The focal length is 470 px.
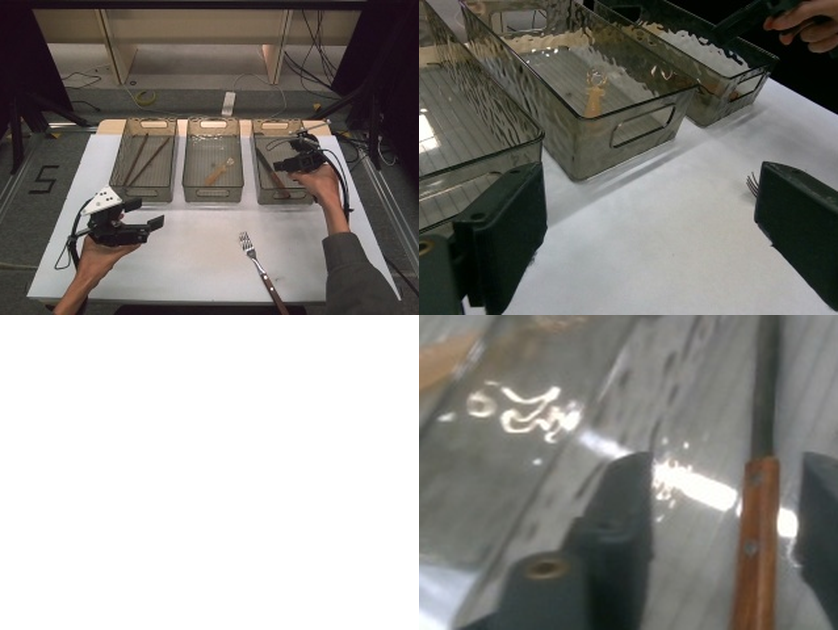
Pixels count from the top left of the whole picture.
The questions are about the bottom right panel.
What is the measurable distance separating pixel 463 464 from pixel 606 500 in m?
0.101

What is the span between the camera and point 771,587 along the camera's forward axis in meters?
0.178

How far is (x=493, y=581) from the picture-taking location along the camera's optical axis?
0.701 feet

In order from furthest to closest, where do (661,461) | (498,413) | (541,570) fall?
1. (661,461)
2. (498,413)
3. (541,570)

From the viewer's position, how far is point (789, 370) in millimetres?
209

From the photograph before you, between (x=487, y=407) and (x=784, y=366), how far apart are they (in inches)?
5.10

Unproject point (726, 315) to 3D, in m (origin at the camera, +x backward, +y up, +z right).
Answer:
(-0.224, 0.076, 0.048)

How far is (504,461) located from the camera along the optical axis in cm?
19.2

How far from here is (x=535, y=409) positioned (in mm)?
196

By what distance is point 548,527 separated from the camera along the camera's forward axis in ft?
0.703

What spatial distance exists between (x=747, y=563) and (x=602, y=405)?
10.0cm

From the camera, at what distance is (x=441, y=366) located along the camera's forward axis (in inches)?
9.53

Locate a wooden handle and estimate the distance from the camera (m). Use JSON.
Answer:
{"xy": [756, 546], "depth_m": 0.182}

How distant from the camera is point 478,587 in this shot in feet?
0.704

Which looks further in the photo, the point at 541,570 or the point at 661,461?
the point at 661,461

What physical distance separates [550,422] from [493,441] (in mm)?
33

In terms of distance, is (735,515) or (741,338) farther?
(741,338)

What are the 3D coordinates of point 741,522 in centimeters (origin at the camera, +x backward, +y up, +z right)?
(-19.0, -2.0, 4.6)
